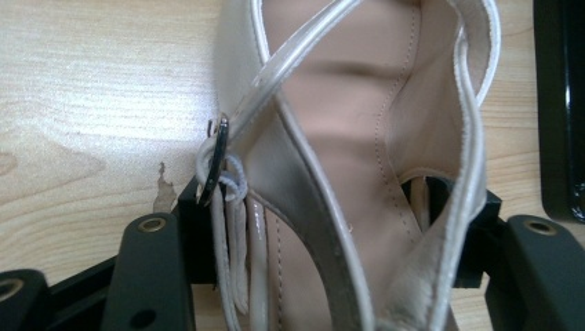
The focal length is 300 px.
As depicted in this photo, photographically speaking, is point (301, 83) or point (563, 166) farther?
point (563, 166)

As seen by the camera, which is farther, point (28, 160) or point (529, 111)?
point (529, 111)

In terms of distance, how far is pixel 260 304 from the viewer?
9.0 centimetres

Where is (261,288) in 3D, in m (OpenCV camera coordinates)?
(-0.009, 0.037, 0.090)

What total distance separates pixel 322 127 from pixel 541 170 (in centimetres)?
12.7

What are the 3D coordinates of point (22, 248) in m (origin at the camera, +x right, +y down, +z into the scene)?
(-0.088, 0.027, 0.097)

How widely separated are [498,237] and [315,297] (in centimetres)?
5.4

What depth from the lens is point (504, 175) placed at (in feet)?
0.479

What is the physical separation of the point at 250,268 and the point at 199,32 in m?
0.088

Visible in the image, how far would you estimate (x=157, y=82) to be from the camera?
0.359 ft

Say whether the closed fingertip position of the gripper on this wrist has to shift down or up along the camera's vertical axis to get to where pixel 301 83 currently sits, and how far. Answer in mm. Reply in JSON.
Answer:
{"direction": "up", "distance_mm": 30}

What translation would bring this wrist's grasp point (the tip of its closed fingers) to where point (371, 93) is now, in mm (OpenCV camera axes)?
(20, -29, 0)

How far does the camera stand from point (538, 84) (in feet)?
0.498

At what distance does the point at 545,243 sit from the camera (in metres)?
0.061

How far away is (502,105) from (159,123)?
0.158m

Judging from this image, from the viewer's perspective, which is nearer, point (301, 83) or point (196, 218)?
point (196, 218)

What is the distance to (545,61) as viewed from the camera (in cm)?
14.9

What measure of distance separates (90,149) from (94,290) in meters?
0.058

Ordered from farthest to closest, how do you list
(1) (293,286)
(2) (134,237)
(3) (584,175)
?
(3) (584,175)
(1) (293,286)
(2) (134,237)

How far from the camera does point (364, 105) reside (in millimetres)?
110

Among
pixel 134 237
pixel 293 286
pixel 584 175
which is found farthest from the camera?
pixel 584 175

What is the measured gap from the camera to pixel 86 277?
0.204ft

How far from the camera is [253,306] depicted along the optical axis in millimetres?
90

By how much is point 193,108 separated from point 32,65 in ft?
0.175

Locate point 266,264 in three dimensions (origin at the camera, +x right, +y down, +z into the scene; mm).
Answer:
(-8, 30, 91)

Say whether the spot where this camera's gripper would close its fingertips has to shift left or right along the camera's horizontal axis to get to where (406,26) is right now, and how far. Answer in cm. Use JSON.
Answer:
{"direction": "right", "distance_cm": 3.4}

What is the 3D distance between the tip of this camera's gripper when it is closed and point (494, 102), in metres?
0.101
